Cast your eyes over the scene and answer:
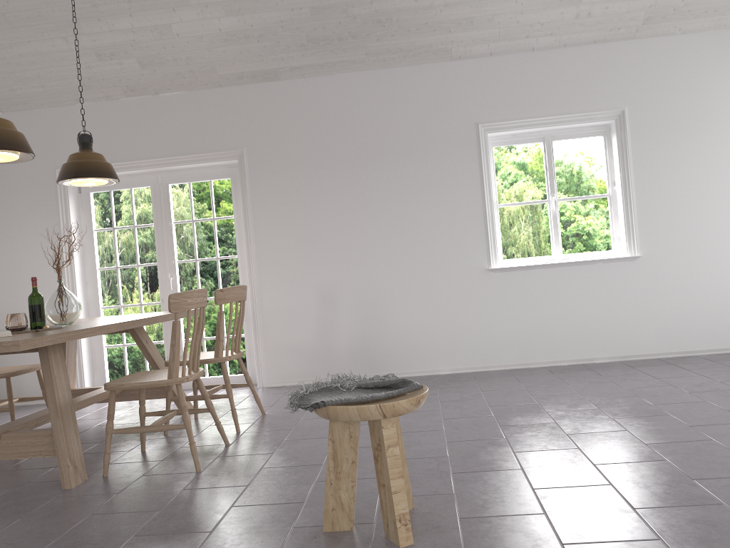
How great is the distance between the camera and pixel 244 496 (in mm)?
2706

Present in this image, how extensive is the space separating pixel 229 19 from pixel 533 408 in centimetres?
370

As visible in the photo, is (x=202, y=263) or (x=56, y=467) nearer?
(x=56, y=467)

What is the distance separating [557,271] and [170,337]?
3.48m

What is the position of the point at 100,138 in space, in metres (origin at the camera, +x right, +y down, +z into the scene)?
(-2.35, -1.20, 5.62)

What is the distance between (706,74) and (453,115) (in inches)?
81.6

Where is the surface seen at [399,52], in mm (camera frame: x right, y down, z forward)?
(288, -1845, 5269)

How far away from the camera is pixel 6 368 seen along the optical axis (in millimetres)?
4527

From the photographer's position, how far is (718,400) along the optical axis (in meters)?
3.64

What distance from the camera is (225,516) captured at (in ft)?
8.17

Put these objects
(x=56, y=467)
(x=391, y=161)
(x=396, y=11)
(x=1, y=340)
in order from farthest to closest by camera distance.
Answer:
(x=391, y=161)
(x=396, y=11)
(x=56, y=467)
(x=1, y=340)

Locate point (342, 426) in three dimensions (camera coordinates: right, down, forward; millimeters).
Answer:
(-80, 540, 2242)

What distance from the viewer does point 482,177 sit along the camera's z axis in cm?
533

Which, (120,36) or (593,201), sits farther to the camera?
(593,201)

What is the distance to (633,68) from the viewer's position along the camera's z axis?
5.23 metres

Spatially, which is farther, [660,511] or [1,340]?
[1,340]

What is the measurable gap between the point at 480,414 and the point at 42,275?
4.13 meters

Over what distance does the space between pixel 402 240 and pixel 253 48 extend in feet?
6.60

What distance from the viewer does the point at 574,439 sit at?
123 inches

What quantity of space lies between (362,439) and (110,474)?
1.31 meters

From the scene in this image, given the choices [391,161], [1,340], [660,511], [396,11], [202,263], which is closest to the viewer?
[660,511]

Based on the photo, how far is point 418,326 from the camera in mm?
5392

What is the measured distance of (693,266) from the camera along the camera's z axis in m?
5.20
